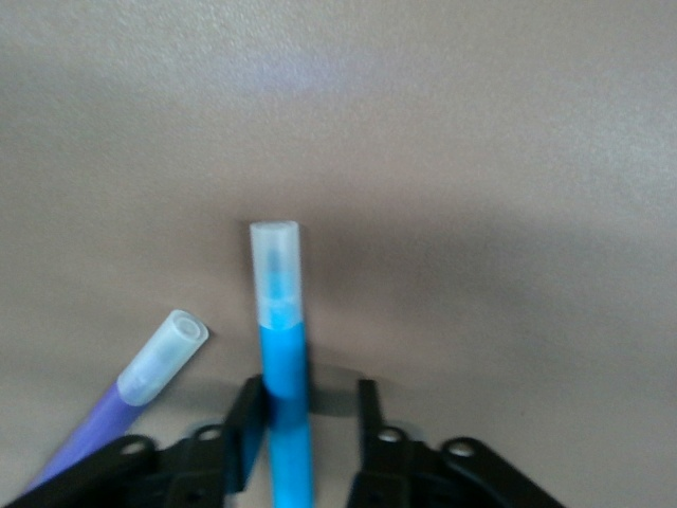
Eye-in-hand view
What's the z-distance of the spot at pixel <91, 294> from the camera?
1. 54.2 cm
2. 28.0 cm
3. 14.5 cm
3

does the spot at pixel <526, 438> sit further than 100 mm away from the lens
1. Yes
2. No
1

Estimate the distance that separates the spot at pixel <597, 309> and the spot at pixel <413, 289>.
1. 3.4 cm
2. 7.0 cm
2

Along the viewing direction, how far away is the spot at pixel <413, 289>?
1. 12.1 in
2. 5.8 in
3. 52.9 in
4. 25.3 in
2

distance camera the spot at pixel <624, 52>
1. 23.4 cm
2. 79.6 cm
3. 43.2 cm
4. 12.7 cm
4

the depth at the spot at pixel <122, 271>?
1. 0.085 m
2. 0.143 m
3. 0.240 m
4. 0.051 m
2

